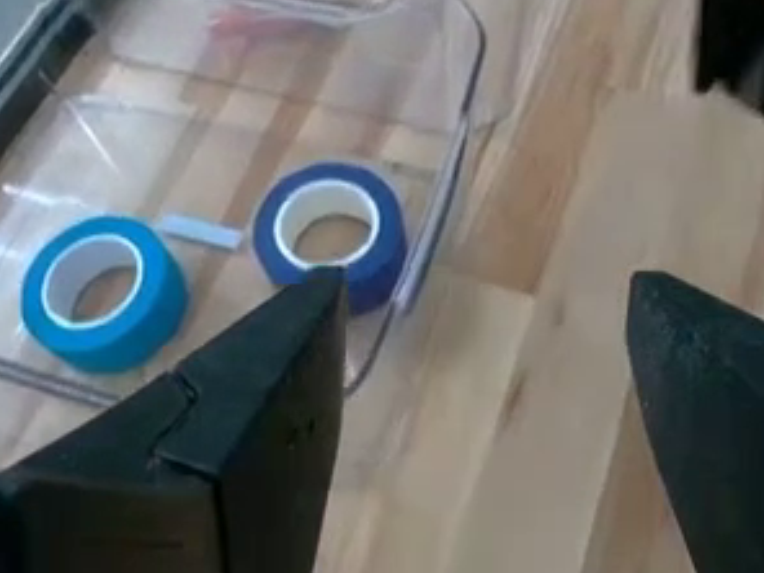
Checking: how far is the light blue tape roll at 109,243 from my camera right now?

354mm

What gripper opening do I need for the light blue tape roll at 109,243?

60mm

